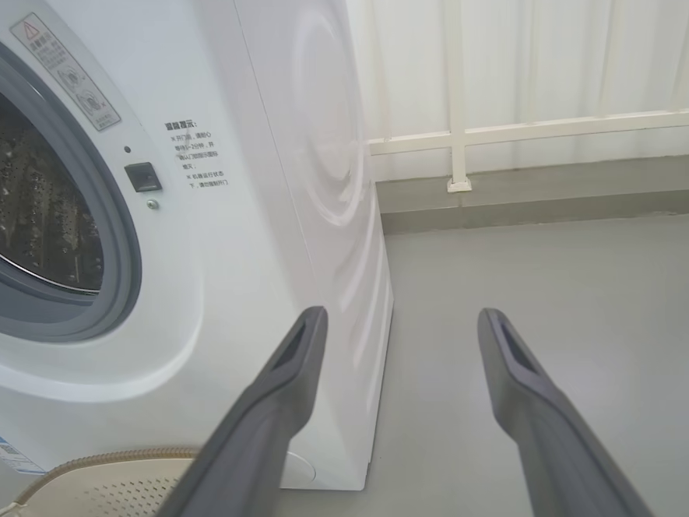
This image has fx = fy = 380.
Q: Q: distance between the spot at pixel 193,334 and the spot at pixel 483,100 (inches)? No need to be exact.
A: 42in
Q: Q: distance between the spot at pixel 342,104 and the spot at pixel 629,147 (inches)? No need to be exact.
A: 44in
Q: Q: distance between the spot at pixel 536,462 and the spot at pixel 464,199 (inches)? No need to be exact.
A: 44in
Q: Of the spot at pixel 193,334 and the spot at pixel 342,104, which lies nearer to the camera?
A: the spot at pixel 193,334
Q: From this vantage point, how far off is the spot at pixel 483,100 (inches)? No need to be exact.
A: 44in
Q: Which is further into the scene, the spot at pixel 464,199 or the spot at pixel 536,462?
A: the spot at pixel 464,199
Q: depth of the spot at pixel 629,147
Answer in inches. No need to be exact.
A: 45in
